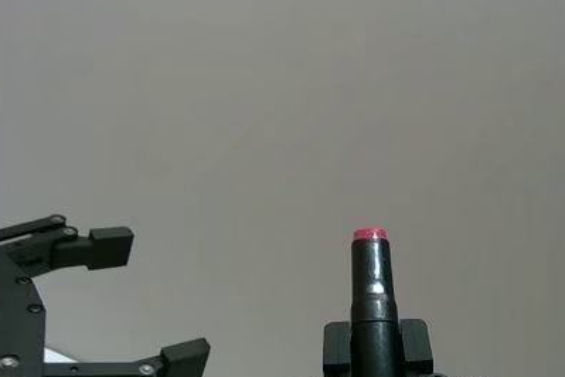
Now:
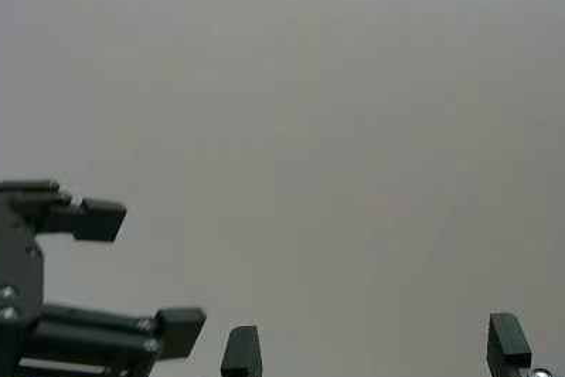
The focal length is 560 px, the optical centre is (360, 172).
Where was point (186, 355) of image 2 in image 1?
out of view
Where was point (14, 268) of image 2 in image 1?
[16, 333]
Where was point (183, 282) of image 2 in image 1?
[216, 268]
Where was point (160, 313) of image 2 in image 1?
[164, 352]
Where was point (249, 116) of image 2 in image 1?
[259, 101]
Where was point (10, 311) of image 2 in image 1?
out of view
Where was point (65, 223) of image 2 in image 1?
[75, 256]
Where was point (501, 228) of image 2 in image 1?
[523, 196]
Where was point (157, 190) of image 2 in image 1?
[180, 181]
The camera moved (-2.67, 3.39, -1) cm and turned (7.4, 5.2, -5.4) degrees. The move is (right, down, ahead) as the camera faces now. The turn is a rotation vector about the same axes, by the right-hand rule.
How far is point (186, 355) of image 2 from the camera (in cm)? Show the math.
Match in image 1: out of view, so can't triangulate
Depth by eye ≈ 20.8 cm
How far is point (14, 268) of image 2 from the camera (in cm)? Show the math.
Match in image 1: (16, 333)
Lens distortion: small
Without the rotation = (16, 333) rotated by (-7.4, -5.2, 5.4) degrees = (-96, 388)
Parallax in y = 388 - 268 = 120 px
Pixels from centre = 388 - 172 = 216 px
Depth = (focal length · move down - pixels from centre · move ahead) / parallax = (560 · 3.39 - 216 · (-1)) / 120 = (1898.4 - (-216)) / 120 = 2114.4 / 120 = 17.6 cm
